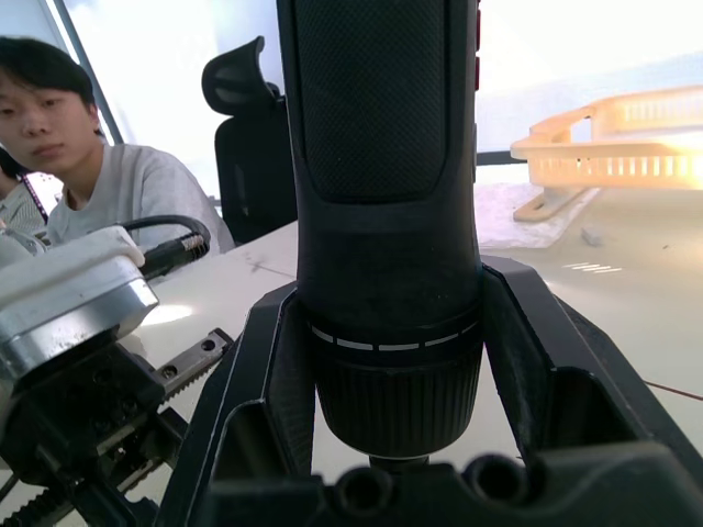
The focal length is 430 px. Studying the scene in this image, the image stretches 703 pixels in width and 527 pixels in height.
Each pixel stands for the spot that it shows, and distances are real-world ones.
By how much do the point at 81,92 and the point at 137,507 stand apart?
36.74 inches

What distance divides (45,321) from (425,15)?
0.369 feet

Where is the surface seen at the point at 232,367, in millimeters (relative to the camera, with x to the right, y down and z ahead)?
(-19, 17, 69)

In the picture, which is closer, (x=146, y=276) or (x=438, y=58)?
(x=438, y=58)

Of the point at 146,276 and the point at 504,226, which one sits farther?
the point at 504,226

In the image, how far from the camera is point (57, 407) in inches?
5.25

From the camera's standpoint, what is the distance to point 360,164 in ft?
0.232

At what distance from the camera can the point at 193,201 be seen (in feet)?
2.897

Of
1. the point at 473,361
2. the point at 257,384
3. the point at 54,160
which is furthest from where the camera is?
the point at 54,160

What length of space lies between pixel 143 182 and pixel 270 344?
35.97 inches

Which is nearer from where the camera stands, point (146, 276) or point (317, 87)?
point (317, 87)

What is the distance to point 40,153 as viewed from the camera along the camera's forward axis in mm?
837

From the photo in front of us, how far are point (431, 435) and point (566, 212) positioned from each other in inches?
17.75

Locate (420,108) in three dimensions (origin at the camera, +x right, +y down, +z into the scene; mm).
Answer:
(11, -24, 67)

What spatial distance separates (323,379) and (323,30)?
0.066 m

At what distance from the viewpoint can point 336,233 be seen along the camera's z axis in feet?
0.252

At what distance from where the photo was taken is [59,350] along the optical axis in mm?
108

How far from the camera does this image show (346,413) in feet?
0.300

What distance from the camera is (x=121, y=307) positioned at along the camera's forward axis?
0.117 m

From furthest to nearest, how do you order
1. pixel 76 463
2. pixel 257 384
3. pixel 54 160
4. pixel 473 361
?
pixel 54 160
pixel 76 463
pixel 473 361
pixel 257 384

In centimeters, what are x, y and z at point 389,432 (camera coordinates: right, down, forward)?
(0.8, 3.6, 8.9)

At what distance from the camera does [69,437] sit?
0.430 feet

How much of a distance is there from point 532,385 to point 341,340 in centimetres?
3.5
